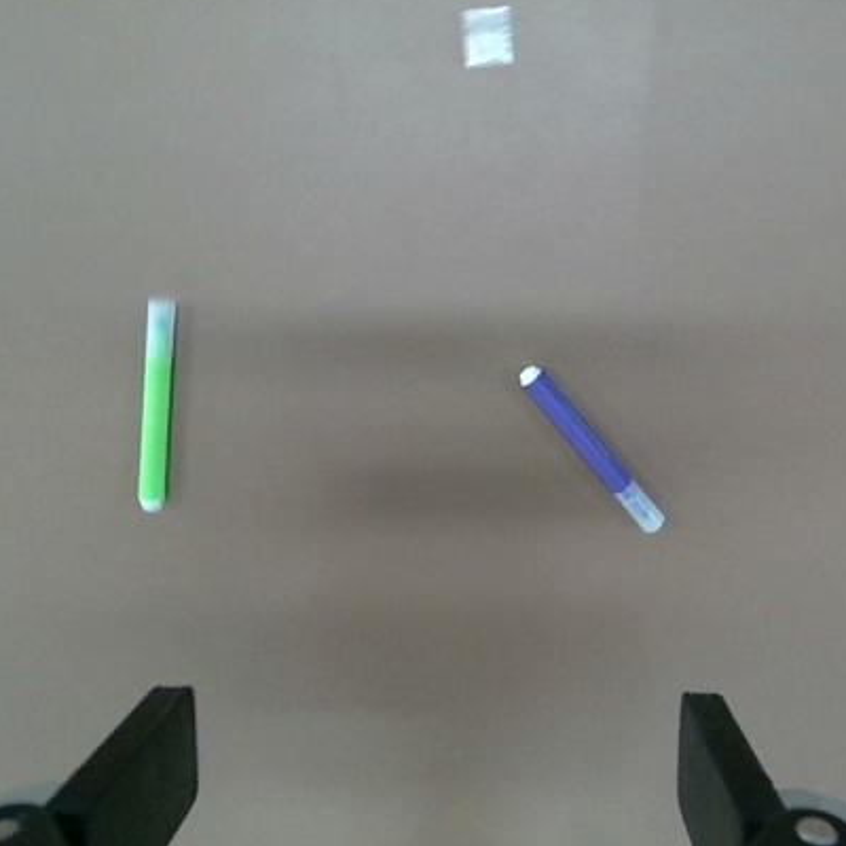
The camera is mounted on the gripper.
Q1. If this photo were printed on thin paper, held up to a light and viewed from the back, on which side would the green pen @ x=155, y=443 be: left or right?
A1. right

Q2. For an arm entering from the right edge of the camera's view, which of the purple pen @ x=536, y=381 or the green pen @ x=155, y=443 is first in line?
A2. the purple pen

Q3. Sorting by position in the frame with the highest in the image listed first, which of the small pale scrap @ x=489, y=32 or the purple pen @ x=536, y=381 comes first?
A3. the small pale scrap

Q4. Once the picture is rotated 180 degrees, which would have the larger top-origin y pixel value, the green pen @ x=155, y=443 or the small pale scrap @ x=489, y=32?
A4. the small pale scrap

